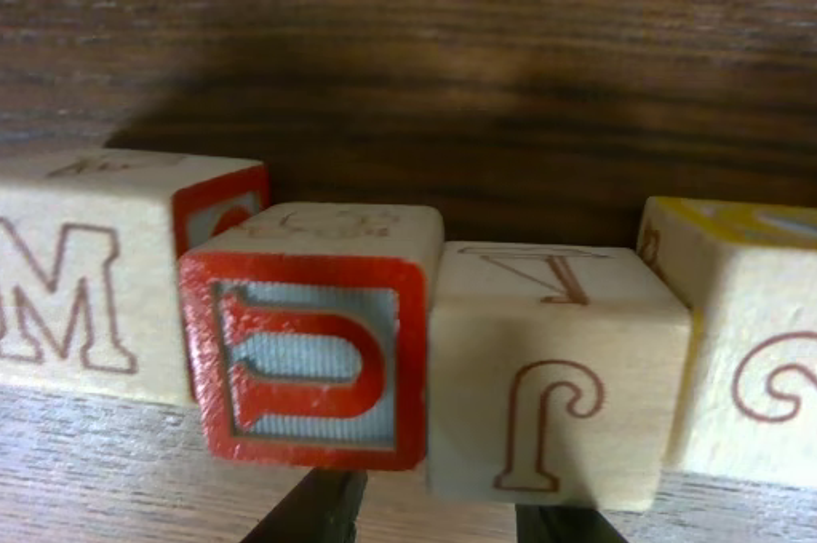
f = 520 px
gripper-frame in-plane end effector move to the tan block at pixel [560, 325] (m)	0.015 to the right and 0.043 up
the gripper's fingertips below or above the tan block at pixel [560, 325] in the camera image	below
